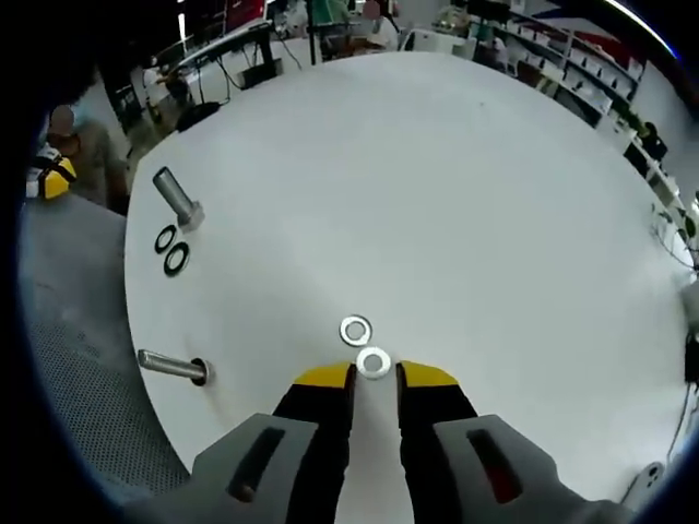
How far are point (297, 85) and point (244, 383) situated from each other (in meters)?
0.52

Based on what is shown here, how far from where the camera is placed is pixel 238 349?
0.13m

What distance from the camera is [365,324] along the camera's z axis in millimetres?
139

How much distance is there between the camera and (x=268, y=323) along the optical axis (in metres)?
0.14

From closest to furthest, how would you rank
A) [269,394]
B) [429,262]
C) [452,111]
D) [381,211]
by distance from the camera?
[269,394], [429,262], [381,211], [452,111]

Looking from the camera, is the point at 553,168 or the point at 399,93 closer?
the point at 553,168

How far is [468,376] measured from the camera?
121 mm

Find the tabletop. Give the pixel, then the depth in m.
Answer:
[459,186], 0.201 m

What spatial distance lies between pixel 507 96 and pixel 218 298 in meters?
0.69

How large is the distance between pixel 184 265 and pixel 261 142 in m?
0.18

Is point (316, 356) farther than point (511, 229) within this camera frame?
No

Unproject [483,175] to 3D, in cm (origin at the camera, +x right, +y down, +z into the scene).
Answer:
(12.5, -9.2, 21.1)

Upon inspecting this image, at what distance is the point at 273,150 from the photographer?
23.7cm

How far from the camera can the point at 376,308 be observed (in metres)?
0.14

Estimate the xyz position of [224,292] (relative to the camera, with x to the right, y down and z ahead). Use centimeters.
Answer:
(-10.6, 2.3, 15.0)

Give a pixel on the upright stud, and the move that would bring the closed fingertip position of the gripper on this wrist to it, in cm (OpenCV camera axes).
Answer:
(173, 198), offset (-18.3, -11.2, 2.0)

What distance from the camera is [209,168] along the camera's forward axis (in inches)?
9.11

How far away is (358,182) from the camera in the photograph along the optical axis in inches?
7.92

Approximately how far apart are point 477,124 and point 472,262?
0.25 meters
